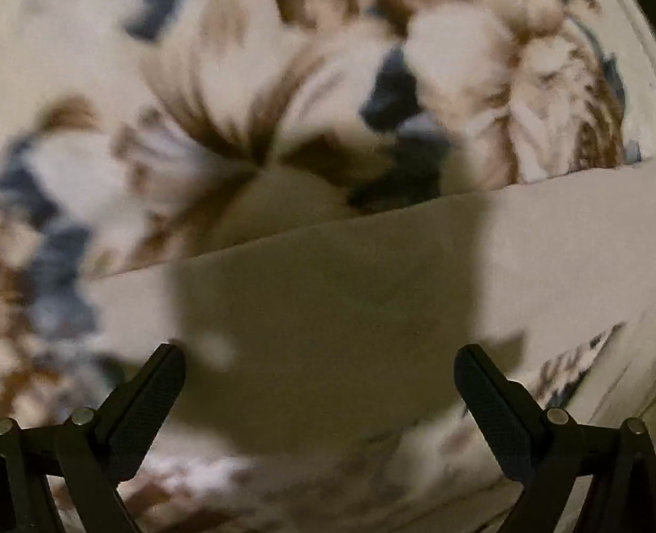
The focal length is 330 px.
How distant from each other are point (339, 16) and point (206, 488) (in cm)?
17.5

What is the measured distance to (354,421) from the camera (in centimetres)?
10.5

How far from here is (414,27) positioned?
0.084 meters

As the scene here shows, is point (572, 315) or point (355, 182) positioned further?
point (572, 315)

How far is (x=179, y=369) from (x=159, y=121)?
0.073 meters

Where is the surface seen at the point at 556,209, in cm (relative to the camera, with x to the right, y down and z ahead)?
(8.7, -2.0, 10.3)

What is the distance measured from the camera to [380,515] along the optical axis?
0.121 m

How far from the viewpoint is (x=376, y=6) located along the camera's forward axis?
81 mm

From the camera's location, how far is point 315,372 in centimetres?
9.8

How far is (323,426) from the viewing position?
103mm

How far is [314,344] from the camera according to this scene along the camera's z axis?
9.7 cm

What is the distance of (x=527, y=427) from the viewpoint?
6.5 cm

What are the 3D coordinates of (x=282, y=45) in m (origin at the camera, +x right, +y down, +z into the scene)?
(-0.013, -0.063, 0.079)

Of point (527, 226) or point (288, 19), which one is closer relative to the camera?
point (288, 19)

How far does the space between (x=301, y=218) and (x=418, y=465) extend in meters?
0.110

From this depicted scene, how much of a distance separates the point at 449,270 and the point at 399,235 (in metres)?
0.021

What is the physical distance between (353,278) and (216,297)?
39 mm

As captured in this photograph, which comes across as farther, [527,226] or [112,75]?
[527,226]

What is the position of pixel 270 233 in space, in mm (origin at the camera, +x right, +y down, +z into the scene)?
(-16, -9, 89)

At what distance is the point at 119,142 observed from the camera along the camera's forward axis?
0.075m

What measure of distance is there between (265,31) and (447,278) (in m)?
0.094
